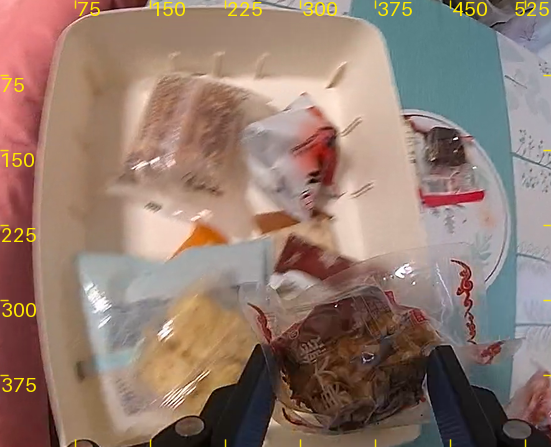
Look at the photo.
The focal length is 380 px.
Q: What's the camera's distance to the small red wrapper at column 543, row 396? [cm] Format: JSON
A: {"answer_cm": 13.3}
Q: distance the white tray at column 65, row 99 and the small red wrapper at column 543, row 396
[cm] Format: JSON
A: {"answer_cm": 34.1}
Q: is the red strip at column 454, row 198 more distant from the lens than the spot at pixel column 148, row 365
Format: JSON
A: {"answer": true}
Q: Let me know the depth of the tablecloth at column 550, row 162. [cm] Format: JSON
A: {"answer_cm": 42.3}
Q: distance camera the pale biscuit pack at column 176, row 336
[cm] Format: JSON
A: {"answer_cm": 21.3}
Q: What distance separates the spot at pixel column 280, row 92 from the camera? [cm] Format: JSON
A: {"answer_cm": 34.3}
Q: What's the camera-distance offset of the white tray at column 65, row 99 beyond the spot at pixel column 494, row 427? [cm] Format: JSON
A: {"answer_cm": 17.2}
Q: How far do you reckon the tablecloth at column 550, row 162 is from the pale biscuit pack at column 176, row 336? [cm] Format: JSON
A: {"answer_cm": 50.1}
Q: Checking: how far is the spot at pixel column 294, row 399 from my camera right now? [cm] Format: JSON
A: {"answer_cm": 11.1}
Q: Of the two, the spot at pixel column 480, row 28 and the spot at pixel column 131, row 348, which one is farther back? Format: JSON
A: {"answer": "spot at pixel column 480, row 28"}
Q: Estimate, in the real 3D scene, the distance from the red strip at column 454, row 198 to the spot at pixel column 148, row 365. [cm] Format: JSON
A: {"answer_cm": 32.3}
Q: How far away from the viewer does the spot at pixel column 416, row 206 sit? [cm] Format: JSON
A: {"answer_cm": 24.8}
